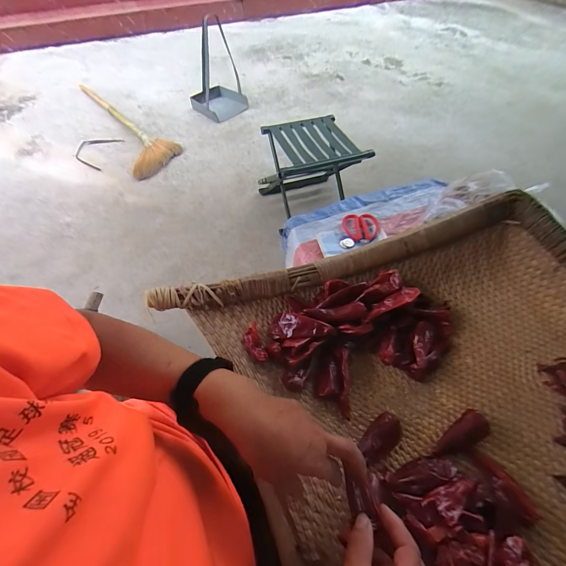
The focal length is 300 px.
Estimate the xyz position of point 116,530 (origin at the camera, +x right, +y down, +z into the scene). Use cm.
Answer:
(-9.8, 14.6, 17.6)

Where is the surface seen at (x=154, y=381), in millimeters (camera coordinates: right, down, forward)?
(-126, 96, 294)

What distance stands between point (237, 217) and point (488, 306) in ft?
3.58

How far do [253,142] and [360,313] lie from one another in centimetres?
156.2

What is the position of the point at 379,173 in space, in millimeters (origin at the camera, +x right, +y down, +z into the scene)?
(560, -638, 1749)

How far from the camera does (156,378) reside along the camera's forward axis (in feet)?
0.97

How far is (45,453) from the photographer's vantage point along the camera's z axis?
18.0 cm

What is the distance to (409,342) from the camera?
50.0 cm

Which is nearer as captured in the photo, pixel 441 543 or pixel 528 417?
pixel 441 543

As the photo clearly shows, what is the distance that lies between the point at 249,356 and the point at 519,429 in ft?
1.37

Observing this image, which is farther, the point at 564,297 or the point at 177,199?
the point at 177,199

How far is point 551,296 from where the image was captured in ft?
1.72

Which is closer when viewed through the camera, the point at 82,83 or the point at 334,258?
the point at 334,258

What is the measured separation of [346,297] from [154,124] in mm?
1898

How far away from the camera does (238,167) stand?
5.250 feet

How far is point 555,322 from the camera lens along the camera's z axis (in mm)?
521

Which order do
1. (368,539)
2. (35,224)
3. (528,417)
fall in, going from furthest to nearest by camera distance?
(35,224) → (528,417) → (368,539)

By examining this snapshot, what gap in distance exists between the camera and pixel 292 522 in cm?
34.9

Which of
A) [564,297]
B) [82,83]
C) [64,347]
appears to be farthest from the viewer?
[82,83]

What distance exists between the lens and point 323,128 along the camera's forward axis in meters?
1.27

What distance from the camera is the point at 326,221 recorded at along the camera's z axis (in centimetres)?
69.9

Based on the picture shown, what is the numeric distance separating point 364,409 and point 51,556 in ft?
1.31

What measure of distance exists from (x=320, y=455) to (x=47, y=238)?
1.50m
